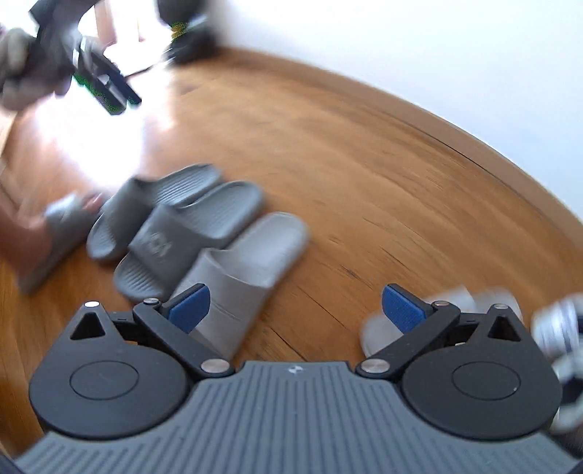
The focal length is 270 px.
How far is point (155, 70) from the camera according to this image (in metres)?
0.94

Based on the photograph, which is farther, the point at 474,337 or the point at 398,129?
the point at 398,129

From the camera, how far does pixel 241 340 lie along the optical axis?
287 millimetres

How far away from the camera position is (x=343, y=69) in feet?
2.15

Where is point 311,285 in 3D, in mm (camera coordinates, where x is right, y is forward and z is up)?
(22, 335, -84)

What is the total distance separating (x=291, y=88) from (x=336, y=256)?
56.0 centimetres

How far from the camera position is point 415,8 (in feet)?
1.29

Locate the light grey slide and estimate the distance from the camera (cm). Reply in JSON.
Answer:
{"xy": [251, 259], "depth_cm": 34.7}

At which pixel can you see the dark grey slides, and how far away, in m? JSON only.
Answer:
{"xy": [182, 222], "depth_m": 0.325}

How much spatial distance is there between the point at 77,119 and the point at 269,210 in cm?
91.6

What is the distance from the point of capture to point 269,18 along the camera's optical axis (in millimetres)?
714

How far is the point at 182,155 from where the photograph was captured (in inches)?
19.85

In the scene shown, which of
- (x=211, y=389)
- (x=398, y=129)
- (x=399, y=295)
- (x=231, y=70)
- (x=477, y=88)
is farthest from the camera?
(x=231, y=70)

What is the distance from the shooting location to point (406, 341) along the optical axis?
6.5cm

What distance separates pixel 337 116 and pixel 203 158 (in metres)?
0.32

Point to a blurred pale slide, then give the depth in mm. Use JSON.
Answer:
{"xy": [371, 328], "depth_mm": 293}

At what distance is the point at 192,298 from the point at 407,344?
87mm

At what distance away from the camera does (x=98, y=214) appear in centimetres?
39.3

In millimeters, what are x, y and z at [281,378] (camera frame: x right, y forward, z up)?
(-3, 51, -35)

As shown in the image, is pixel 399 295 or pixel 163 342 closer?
pixel 163 342
